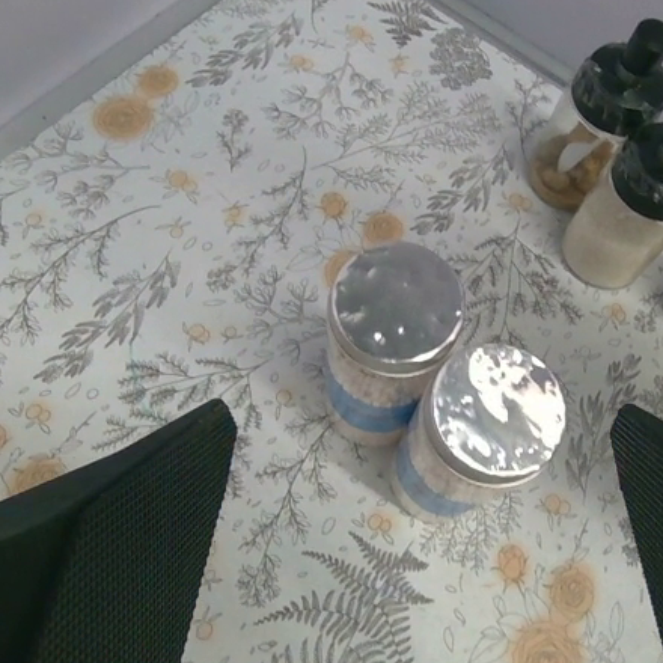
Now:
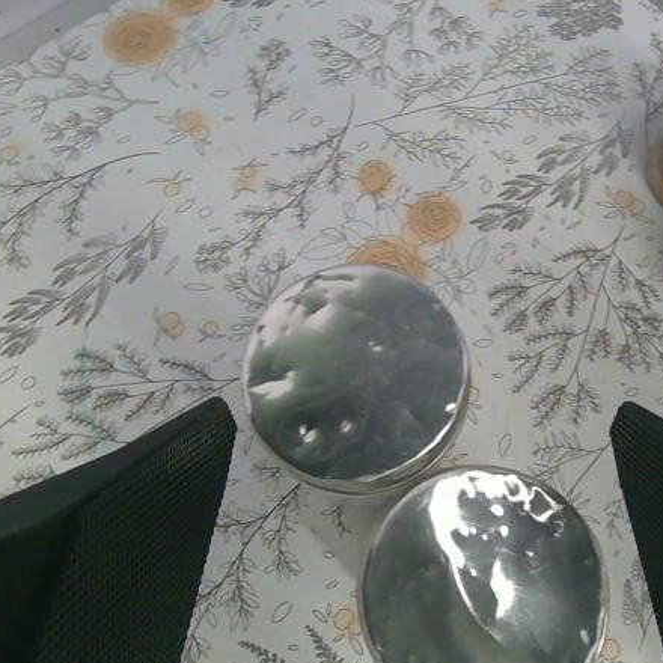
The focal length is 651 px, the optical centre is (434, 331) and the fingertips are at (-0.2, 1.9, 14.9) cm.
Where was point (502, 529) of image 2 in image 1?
[505, 371]
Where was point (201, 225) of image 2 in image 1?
[205, 256]
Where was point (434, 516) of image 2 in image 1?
[468, 366]
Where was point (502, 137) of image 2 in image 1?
[421, 165]
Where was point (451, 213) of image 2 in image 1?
[394, 224]
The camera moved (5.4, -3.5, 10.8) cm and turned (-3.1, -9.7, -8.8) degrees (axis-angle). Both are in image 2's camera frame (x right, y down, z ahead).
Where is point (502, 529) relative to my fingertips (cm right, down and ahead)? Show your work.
Match in image 1: (505, 371)
Lens distortion: small
Without the rotation = (505, 371) rotated by (3.1, 9.7, 8.8) degrees = (614, 356)
Disparity in y = 356 - 529 = -173 px
Pixels from centre = 356 - 331 = 25 px
Depth = (focal length * move down - pixels from centre * move ahead) / disparity = (651 * (-3.5) - 25 * 10.8) / (-173) = (-2278.5 - 270) / (-173) = -2548.5 / (-173) = 14.7 cm
Right of the camera = (x - centre x) * depth / focal length = (502 - 434) * 14.7 / 651 = 1.5 cm
Down from the camera = (y - centre y) * depth / focal length = (529 - 331) * 14.7 / 651 = 4.5 cm
From the fingertips = (right, down, depth) - fingertips = (1.5, 4.5, 14.7) - (-0.2, 1.9, 14.9) = (1.7, 2.6, -0.2) cm
Is that point where the fingertips would close? maybe
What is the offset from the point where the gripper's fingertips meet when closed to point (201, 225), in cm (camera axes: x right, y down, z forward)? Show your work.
Match in image 1: (205, 256)
Lens distortion: small
Without the rotation = (205, 256) rotated by (3.1, 9.7, 8.8) degrees = (337, 199)
Disparity in x = 337 - 201 = 136 px
Pixels from centre = 337 - 434 = -97 px
Depth = (focal length * move right - pixels from centre * move ahead) / disparity = (651 * 5.4 - (-97) * 10.8) / 136 = (3515.4 - (-1047.6)) / 136 = 4563 / 136 = 33.6 cm
Right of the camera = (x - centre x) * depth / focal length = (201 - 434) * 33.6 / 651 = -12.0 cm
Down from the camera = (y - centre y) * depth / focal length = (225 - 331) * 33.6 / 651 = -5.5 cm
From the fingertips = (right, down, depth) - fingertips = (-12.0, -5.5, 33.6) - (-0.2, 1.9, 14.9) = (-11.8, -7.4, 18.7) cm
Is that point where the fingertips would close? no
